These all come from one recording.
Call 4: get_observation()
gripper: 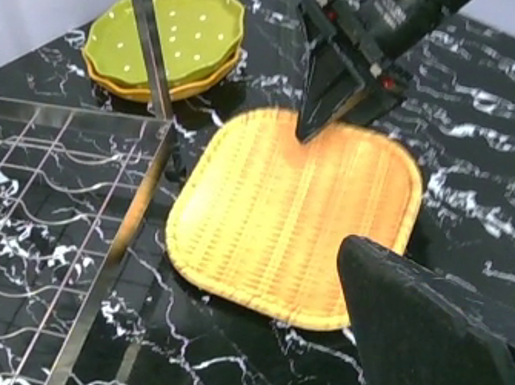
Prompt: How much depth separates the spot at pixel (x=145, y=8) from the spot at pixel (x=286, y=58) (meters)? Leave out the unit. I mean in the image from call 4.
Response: 0.270

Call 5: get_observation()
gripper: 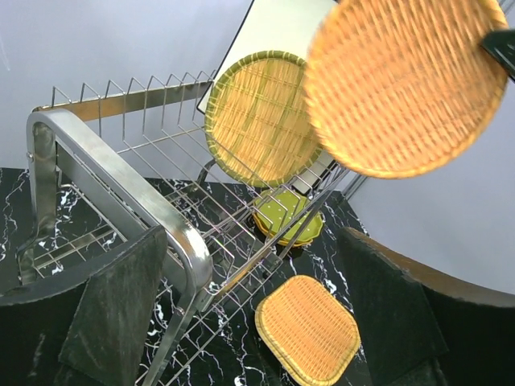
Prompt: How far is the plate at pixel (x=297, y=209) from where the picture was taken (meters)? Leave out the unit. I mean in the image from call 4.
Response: 0.549

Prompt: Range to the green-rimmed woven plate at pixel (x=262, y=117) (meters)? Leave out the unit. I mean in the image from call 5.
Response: 0.429

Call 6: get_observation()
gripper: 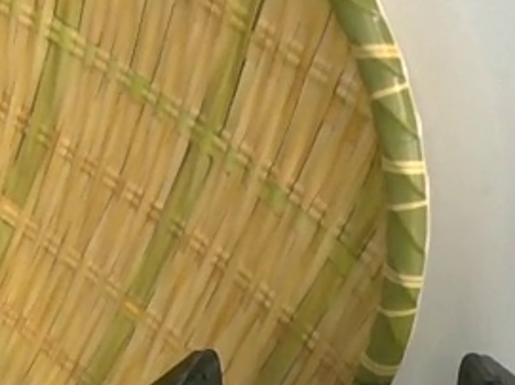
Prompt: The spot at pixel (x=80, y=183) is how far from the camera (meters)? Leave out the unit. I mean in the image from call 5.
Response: 0.271

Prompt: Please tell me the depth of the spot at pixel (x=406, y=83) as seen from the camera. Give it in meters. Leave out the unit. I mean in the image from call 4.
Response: 0.535

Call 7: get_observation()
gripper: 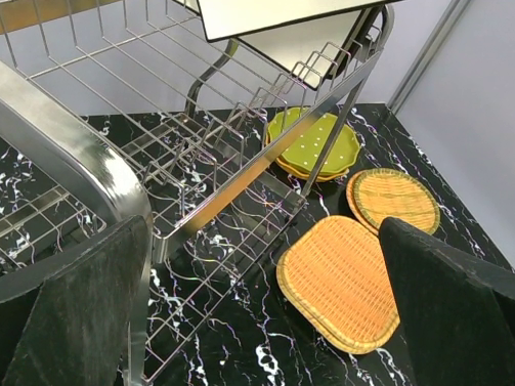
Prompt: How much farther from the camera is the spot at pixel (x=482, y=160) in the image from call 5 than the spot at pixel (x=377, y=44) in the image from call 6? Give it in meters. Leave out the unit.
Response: 0.632

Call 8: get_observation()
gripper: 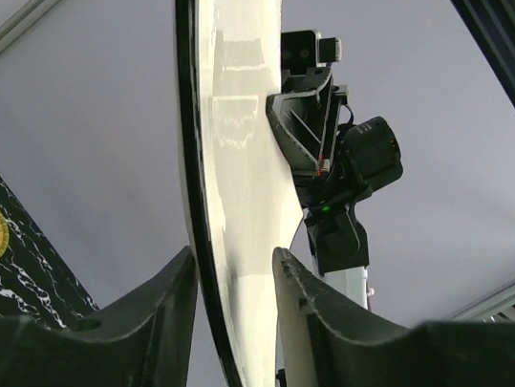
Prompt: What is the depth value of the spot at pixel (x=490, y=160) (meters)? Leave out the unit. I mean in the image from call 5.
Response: 0.752

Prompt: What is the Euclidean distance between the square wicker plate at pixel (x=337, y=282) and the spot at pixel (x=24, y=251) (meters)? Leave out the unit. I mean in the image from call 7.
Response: 0.470

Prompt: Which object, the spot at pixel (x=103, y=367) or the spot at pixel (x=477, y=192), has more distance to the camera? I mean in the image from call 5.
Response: spot at pixel (x=477, y=192)

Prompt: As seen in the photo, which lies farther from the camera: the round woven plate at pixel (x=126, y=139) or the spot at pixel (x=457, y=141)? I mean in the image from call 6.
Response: round woven plate at pixel (x=126, y=139)

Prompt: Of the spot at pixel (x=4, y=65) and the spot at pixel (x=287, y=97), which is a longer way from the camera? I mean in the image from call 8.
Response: spot at pixel (x=4, y=65)

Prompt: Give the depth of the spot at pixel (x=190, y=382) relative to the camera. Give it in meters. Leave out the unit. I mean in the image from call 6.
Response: 0.120

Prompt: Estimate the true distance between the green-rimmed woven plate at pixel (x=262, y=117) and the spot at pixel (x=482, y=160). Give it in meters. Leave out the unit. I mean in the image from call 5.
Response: 0.645

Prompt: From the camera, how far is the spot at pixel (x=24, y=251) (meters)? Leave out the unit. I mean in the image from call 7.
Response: 0.579

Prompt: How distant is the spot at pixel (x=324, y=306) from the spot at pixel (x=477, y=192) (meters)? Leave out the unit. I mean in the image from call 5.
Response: 0.477

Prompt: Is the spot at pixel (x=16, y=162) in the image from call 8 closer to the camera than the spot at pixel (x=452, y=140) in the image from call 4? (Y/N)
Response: N

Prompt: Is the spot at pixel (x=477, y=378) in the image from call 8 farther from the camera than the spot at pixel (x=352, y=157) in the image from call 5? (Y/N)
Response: N

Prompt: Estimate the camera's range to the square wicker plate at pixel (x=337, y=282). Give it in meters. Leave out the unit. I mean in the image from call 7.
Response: 0.649

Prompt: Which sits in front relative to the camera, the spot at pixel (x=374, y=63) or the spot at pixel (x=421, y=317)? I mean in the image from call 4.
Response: spot at pixel (x=421, y=317)

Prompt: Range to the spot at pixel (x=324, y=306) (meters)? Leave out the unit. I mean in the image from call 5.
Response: 0.703

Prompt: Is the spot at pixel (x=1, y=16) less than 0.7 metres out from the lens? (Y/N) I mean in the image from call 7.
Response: Y

